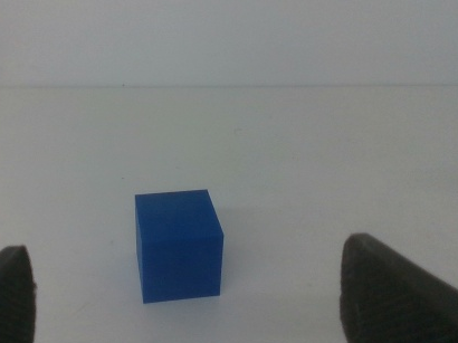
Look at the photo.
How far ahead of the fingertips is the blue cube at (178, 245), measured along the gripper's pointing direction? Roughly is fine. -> That'd be 17 centimetres.
